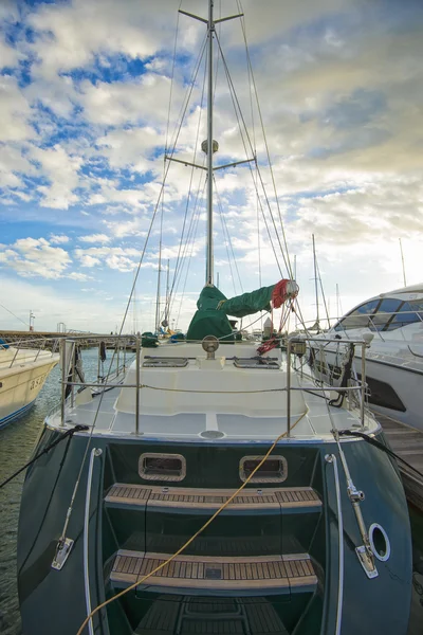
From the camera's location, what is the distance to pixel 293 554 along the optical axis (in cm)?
244

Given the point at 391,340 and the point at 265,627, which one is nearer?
the point at 265,627

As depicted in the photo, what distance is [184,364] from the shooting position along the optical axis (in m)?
4.18

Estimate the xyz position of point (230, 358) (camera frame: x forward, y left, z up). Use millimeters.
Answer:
(5195, -279, -613)

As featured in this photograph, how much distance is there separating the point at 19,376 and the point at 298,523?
10.3m

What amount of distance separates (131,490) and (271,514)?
1.03 meters

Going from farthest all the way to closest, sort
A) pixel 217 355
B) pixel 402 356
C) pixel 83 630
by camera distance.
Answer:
pixel 402 356 > pixel 217 355 > pixel 83 630

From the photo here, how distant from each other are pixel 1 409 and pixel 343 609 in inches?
398

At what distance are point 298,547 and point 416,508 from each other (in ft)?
11.7

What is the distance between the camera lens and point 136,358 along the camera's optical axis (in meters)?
2.69

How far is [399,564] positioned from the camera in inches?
93.3

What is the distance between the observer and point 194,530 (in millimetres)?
2439

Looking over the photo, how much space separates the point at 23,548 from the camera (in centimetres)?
253

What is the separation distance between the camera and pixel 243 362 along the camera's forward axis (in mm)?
4582

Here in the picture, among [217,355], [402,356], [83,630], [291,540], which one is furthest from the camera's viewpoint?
[402,356]

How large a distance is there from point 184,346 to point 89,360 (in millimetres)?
40050

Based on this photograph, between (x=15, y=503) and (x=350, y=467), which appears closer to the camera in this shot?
(x=350, y=467)

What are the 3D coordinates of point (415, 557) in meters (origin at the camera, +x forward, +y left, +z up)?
(4.10, -2.42, -2.85)

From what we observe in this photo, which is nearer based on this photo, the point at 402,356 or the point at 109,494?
the point at 109,494

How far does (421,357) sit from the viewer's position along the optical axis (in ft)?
21.6

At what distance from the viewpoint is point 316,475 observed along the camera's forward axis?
2.61 metres

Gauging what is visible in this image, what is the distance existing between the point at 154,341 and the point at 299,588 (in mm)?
3626

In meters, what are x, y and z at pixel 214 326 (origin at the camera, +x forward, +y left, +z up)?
(5.62, -0.04, -0.15)
